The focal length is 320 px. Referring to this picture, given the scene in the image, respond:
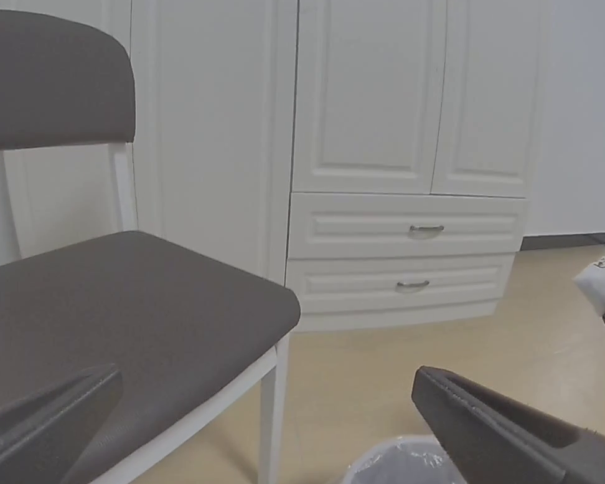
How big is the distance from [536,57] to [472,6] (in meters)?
0.275

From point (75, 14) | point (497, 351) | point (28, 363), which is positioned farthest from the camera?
point (497, 351)

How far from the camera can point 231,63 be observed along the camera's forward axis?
0.668 m

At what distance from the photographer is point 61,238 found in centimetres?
74.6

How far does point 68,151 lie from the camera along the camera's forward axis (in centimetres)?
66.6

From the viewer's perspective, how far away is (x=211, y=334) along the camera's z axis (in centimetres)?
29.2

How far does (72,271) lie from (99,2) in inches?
25.86

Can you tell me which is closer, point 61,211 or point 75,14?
point 75,14

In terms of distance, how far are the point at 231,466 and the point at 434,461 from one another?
387mm

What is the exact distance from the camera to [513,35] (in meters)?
0.743

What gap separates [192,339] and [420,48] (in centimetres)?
83.6

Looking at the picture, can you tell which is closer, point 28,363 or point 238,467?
point 28,363

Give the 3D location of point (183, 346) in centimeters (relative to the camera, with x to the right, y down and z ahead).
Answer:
(-10.4, 9.5, 27.2)

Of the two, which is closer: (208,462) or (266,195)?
(208,462)

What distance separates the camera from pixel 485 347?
96.5cm

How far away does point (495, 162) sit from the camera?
0.885m

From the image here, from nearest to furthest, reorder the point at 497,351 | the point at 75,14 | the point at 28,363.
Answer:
the point at 28,363 → the point at 75,14 → the point at 497,351

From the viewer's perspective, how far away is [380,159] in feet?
2.700

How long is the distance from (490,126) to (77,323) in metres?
1.039

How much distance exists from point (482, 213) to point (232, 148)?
755 mm

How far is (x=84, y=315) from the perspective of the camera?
0.936 feet

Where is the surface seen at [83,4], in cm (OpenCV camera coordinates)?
(-51.0, -56.4, 53.7)

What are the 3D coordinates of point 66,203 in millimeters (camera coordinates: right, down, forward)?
(-620, -93, 713)
